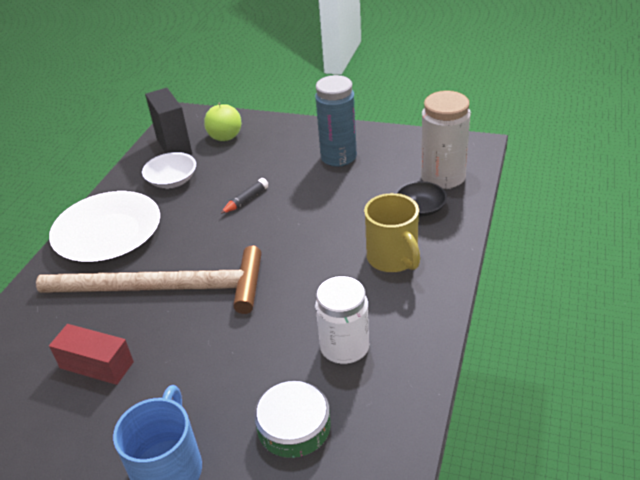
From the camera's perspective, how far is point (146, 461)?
2.338 feet

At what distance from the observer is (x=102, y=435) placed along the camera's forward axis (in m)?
0.835

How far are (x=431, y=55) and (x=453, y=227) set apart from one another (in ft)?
6.708

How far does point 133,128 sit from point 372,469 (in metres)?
2.163

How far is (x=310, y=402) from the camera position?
0.806 m

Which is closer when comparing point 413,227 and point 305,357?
point 305,357

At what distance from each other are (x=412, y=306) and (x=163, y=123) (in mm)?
552

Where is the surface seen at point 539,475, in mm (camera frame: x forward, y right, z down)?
(1490, 459, 493)

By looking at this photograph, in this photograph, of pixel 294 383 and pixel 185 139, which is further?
pixel 185 139

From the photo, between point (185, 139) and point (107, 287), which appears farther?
point (185, 139)

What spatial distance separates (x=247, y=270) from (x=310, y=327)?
0.416 feet

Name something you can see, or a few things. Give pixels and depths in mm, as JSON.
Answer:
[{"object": "jar", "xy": [445, 139], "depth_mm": 1078}, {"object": "block", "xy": [92, 354], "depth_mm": 874}]

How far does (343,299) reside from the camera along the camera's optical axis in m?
0.837

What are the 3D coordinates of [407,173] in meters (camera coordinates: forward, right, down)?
(1.186, 0.146, -0.111)

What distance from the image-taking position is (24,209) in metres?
2.343

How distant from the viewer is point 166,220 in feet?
3.730

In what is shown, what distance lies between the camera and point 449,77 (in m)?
2.805

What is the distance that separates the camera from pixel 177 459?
0.731 metres
